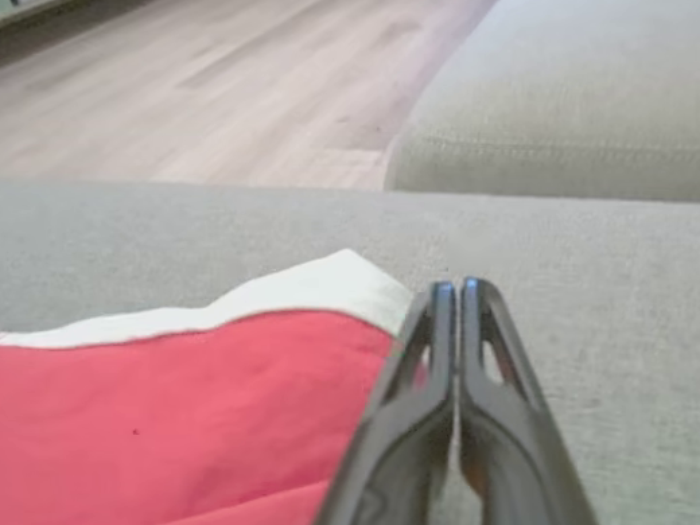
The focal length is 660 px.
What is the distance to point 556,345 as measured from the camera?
0.23m

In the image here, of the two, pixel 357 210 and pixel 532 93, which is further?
pixel 532 93

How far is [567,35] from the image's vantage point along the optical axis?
0.58 meters

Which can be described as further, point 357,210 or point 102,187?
point 102,187

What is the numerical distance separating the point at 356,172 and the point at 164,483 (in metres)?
1.09

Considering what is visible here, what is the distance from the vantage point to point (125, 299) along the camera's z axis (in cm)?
31.4

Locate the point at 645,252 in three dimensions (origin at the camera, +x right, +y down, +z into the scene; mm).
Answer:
(130, -4, 279)

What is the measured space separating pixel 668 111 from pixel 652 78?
0.134ft

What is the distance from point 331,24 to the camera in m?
2.09

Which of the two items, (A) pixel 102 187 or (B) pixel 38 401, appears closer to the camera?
(B) pixel 38 401

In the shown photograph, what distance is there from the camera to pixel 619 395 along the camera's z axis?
20.7 cm

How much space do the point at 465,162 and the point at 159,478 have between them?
15.61 inches

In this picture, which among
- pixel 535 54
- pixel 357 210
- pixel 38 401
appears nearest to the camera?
pixel 38 401

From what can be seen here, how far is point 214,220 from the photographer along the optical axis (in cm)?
37.8

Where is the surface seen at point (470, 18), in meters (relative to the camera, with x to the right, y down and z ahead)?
(0.358, -0.730, 1.940)

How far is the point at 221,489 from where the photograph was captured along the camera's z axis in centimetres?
15.1

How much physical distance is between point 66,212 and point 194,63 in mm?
1668

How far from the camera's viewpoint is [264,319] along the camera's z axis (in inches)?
7.22

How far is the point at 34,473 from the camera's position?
0.17 m

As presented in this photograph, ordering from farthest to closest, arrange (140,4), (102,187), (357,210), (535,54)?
(140,4) → (535,54) → (102,187) → (357,210)

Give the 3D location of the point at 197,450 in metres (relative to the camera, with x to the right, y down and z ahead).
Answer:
(-0.034, 0.043, 0.160)

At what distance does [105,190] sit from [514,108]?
300mm

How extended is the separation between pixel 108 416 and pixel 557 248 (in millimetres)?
196
